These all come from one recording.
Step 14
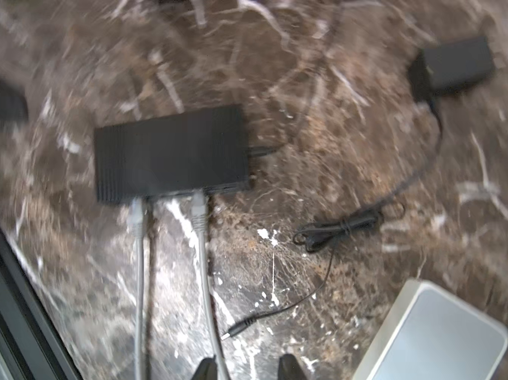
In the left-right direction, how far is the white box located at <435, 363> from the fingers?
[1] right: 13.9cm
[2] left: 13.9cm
[1]
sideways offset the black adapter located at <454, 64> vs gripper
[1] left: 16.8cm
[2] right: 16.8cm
[2]
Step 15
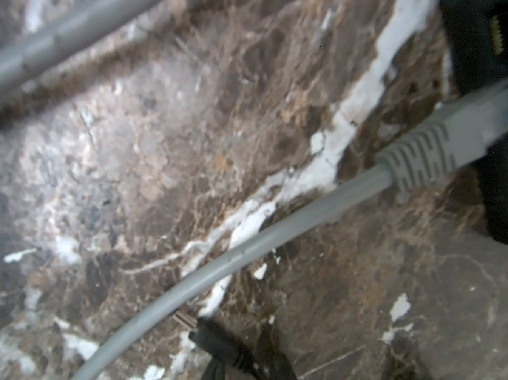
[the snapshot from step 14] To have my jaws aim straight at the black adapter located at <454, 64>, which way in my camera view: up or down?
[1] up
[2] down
[1]
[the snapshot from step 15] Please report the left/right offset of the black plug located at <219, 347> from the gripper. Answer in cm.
Left: 0.9cm
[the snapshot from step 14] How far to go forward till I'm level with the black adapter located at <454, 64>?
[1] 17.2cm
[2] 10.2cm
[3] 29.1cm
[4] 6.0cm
[1]
